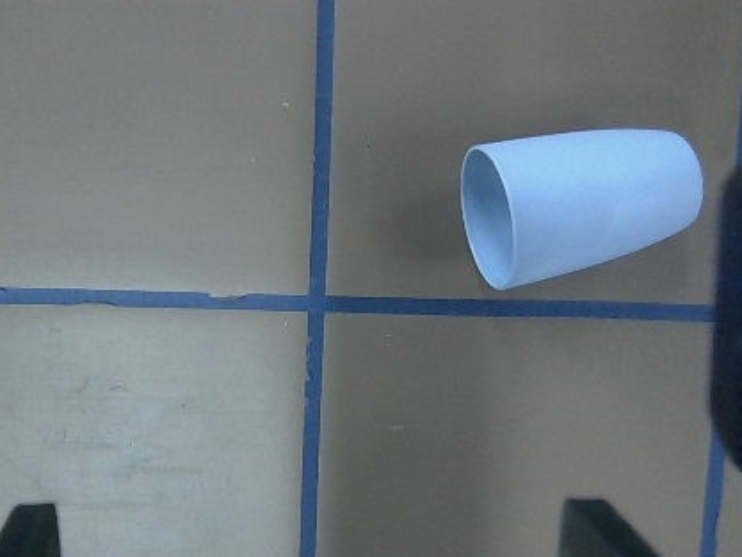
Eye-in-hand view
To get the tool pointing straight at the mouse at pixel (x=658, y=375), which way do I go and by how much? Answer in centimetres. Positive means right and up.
No mouse visible.
